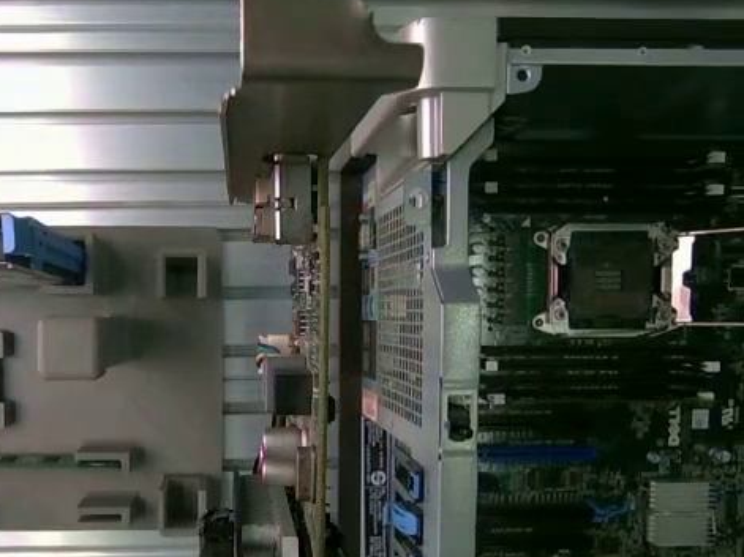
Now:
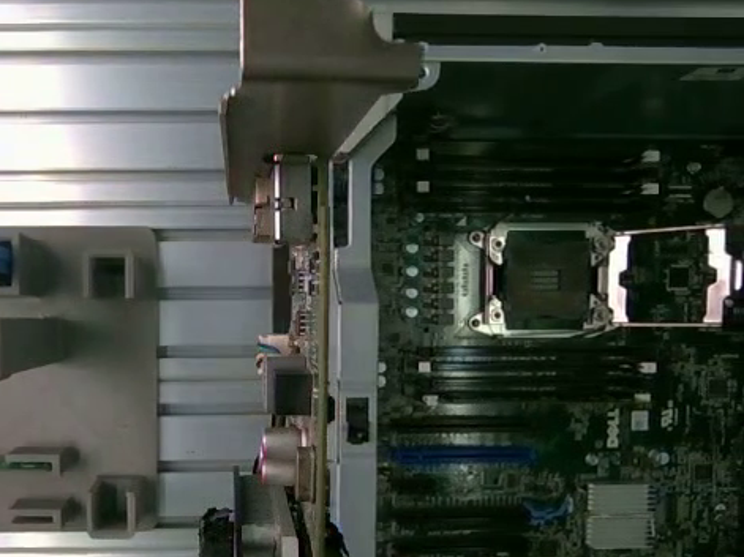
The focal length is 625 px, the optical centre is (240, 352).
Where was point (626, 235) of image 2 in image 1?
[690, 236]
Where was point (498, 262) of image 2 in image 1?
[562, 262]
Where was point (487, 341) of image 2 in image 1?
[551, 340]
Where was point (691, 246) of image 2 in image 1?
out of view
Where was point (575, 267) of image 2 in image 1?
[638, 267]
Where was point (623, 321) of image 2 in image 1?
[686, 320]
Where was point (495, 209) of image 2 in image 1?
[558, 209]
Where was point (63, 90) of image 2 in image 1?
[130, 91]
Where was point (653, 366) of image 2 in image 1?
[716, 365]
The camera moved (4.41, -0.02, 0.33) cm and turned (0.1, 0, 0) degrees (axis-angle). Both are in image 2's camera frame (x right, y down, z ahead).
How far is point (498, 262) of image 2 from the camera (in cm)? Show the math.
Same point in image 1: (562, 262)
Lens distortion: small
Corrected for the turn = (562, 262) rotated by (-0.1, 0, 0) degrees = (562, 263)
Shift in x = 562 − 498 = 64 px
Pixels from centre = 562 − 240 = 322 px
Depth = (focal length × move right − pixels from centre × move ahead) / shift = (625 × 4.41 − 322 × 0.33) / 64 = (2756.25 − 106.26) / 64 = 2649.99 / 64 = 41.4 cm
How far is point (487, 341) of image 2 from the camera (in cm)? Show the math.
Same point in image 1: (551, 340)
Lens distortion: small
Corrected for the turn = (551, 340) rotated by (-0.1, 0, 0) degrees = (551, 341)
Shift in x = 551 − 487 = 64 px
Pixels from centre = 551 − 240 = 311 px
Depth = (focal length × move right − pixels from centre × move ahead) / shift = (625 × 4.41 − 311 × 0.33) / 64 = (2756.25 − 102.63) / 64 = 2653.62 / 64 = 41.5 cm
